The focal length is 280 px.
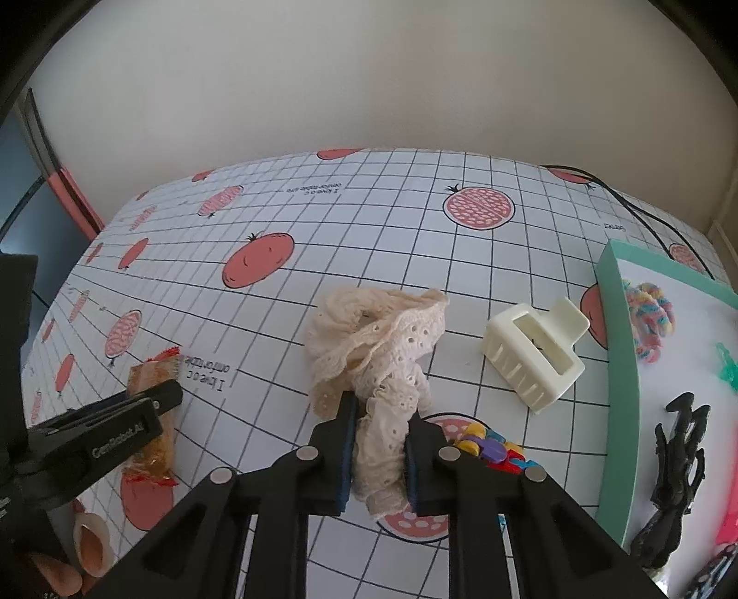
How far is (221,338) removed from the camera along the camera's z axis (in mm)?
186

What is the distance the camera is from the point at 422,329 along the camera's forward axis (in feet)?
0.348

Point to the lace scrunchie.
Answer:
(376, 350)

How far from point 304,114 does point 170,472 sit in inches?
19.41

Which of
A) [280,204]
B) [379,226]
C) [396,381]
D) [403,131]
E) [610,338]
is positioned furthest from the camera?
[403,131]

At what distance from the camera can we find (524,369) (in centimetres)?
11.6

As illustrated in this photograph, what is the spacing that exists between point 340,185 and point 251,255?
118 mm

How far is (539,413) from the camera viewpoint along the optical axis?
0.411 feet

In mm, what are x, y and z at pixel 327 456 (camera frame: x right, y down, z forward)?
(-13, 38, 75)

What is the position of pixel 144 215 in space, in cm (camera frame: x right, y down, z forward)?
(-44.6, -21.5, 38.9)

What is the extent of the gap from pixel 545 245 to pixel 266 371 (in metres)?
0.219

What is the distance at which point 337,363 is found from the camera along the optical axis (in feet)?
0.339

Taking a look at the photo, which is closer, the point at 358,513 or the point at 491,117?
the point at 358,513

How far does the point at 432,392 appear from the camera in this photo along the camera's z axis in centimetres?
14.3

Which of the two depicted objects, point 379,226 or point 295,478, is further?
point 379,226

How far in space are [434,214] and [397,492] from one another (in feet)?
0.681

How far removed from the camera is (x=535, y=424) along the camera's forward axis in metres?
0.123

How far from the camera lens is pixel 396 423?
0.084 m
